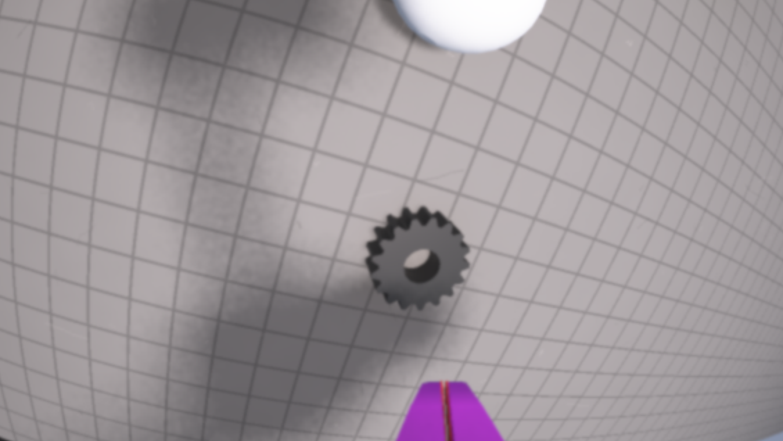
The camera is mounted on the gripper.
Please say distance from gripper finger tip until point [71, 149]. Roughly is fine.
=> 144 millimetres
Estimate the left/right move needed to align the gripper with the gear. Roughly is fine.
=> 3 millimetres left
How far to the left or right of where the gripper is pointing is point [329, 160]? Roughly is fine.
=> 36 millimetres left
